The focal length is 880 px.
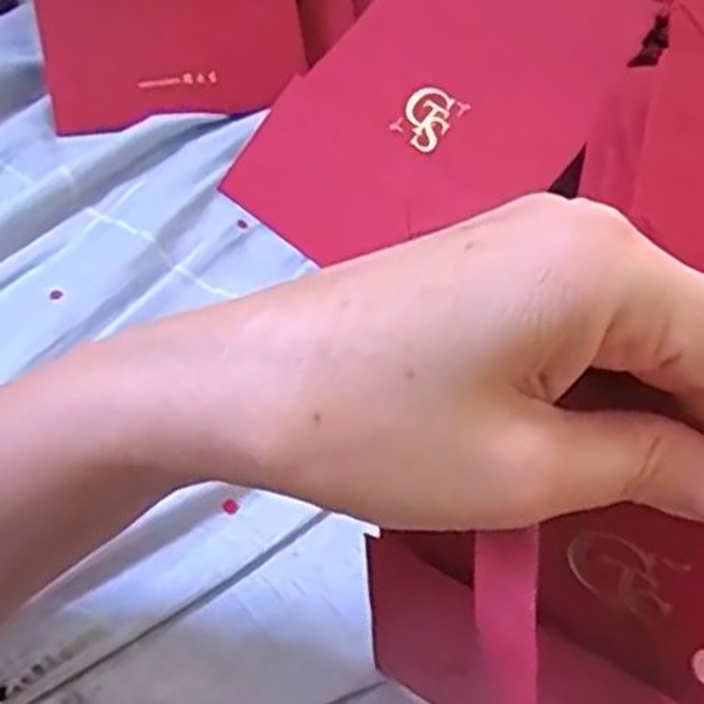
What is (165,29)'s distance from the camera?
48.2 cm

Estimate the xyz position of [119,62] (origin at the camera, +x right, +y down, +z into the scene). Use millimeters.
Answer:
(-127, -159, 479)

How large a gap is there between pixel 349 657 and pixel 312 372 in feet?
0.578

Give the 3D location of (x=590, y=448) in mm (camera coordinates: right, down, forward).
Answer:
(43, 18, 161)

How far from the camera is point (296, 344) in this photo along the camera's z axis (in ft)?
0.502

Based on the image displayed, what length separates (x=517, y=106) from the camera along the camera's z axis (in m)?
0.501

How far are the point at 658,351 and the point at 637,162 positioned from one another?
213 millimetres

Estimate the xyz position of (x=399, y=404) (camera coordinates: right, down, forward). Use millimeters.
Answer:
(8, 9, 149)

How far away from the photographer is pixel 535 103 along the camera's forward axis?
1.655 ft

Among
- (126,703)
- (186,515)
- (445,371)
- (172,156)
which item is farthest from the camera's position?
(172,156)

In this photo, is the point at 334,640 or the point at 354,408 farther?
the point at 334,640

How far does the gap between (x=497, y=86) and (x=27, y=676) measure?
377 mm

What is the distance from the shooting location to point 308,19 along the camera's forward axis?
50.2 centimetres

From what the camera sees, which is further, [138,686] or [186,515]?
[186,515]

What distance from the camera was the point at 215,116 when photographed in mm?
476

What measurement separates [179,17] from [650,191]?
0.282m

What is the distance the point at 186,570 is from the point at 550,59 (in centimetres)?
35.6

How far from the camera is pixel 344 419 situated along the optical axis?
149 millimetres

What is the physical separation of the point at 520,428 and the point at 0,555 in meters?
0.120

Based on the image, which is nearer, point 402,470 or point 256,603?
point 402,470

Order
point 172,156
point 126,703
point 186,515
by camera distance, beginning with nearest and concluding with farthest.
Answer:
1. point 126,703
2. point 186,515
3. point 172,156

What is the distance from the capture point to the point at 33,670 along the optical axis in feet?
0.935

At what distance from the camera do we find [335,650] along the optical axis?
0.981 ft
